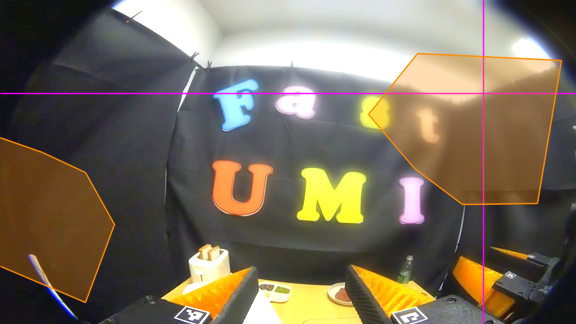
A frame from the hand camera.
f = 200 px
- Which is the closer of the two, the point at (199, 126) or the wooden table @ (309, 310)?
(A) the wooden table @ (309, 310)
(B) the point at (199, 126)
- A
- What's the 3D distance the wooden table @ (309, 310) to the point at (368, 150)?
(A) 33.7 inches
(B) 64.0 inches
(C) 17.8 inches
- A
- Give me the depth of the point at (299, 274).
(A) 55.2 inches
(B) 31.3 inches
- B
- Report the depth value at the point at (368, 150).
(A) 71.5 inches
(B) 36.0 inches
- B
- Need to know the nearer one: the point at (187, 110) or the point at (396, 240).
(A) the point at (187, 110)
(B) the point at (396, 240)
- B
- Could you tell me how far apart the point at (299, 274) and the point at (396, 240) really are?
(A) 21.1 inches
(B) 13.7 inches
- A
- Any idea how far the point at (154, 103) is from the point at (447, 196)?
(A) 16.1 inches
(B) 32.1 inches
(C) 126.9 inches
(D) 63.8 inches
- D
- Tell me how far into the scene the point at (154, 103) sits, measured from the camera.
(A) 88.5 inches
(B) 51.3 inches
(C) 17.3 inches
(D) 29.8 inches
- D
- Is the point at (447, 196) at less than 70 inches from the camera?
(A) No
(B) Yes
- B
